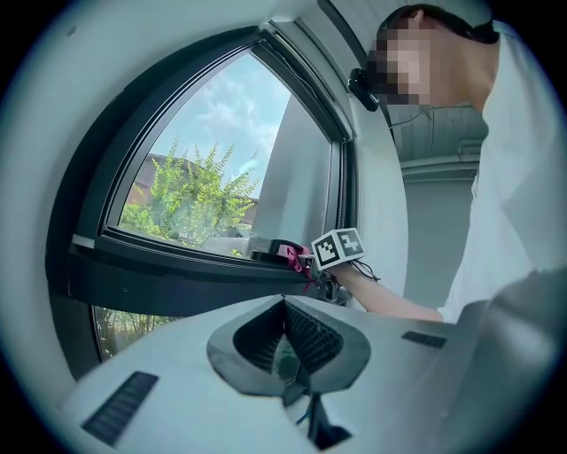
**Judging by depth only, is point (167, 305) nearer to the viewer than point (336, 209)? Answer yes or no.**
Yes

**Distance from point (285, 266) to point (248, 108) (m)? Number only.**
0.494

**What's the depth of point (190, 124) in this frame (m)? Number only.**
0.228

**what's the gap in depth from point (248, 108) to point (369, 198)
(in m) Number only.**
0.227

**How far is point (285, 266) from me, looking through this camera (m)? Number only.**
0.335

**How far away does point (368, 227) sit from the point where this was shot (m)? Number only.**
0.537

